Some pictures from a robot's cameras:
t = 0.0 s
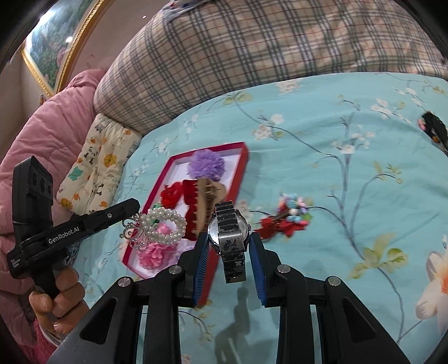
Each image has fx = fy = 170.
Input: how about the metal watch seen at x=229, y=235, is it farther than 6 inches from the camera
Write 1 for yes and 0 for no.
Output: 0
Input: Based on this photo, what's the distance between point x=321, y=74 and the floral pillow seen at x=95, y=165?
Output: 33.6 inches
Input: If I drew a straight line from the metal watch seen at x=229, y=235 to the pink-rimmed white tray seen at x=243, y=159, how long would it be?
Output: 8.6 inches
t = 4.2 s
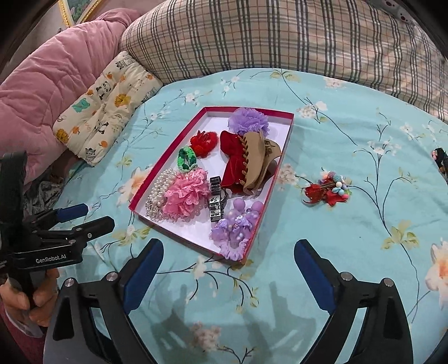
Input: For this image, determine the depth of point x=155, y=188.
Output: 11.0 inches
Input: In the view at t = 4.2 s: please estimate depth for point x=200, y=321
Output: 6.2 inches
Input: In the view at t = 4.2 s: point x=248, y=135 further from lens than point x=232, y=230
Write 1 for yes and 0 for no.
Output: 1
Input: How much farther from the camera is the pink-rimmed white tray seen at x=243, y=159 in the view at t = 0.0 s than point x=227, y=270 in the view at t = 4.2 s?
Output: 4.8 inches
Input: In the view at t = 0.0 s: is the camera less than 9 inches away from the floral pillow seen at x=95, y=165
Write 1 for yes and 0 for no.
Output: 0
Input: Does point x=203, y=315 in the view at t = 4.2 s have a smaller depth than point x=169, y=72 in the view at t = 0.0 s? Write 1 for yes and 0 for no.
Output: 1
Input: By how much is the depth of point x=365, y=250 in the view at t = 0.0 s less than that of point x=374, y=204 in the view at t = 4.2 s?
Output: 1.9 inches
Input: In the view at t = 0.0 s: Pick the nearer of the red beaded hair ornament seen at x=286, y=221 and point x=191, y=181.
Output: the red beaded hair ornament seen at x=286, y=221
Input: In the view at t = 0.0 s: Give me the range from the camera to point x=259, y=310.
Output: 6.3 inches
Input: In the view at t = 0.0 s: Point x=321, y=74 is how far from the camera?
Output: 12.3 inches
